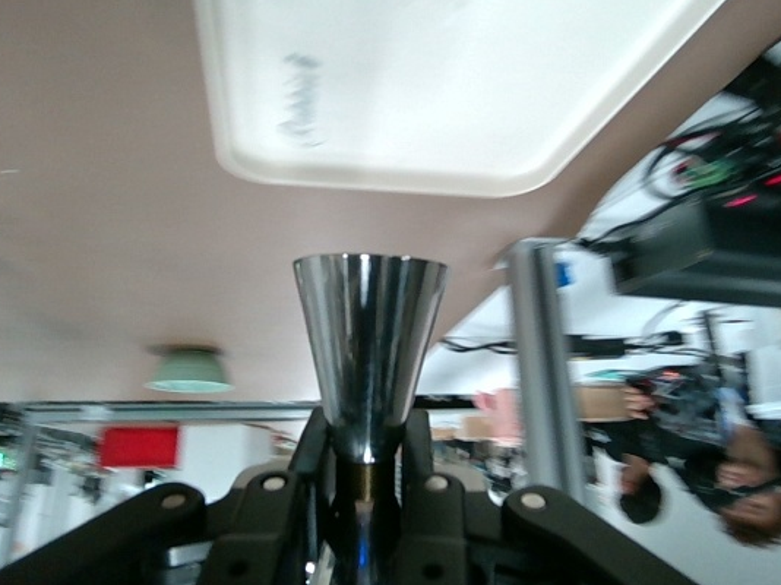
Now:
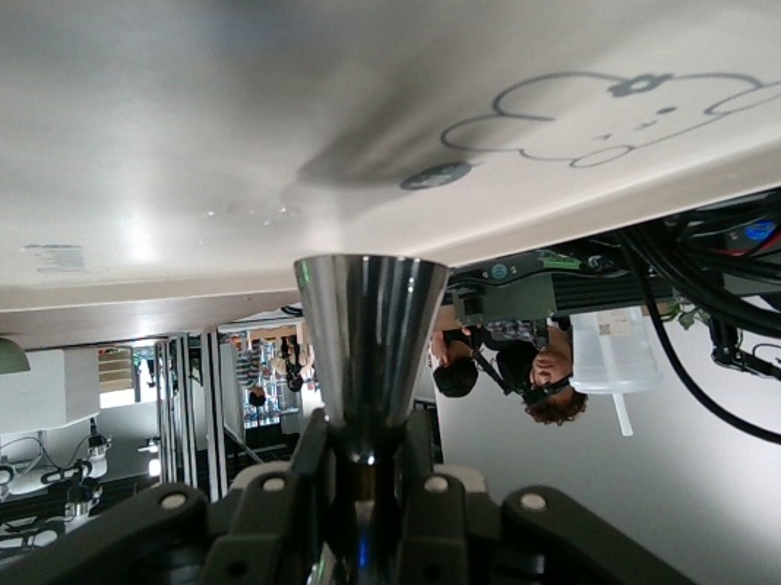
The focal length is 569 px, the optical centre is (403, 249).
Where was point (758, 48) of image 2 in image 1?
out of view
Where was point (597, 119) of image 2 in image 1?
out of view
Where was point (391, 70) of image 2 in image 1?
out of view
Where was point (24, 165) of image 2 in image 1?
out of view
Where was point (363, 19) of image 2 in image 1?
out of view
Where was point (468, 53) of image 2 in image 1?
out of view
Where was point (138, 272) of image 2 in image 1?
[343, 146]
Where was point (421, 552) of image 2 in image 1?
on the gripper
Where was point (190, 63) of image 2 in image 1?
out of view
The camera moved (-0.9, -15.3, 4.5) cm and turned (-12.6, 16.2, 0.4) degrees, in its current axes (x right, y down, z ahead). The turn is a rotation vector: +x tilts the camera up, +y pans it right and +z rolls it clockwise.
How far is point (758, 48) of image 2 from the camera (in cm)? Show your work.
Match in image 1: out of view, so can't triangulate
Depth by eye ≈ 9.3 cm
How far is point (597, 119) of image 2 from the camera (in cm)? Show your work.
Match in image 1: out of view, so can't triangulate
Depth by eye ≈ 12.1 cm
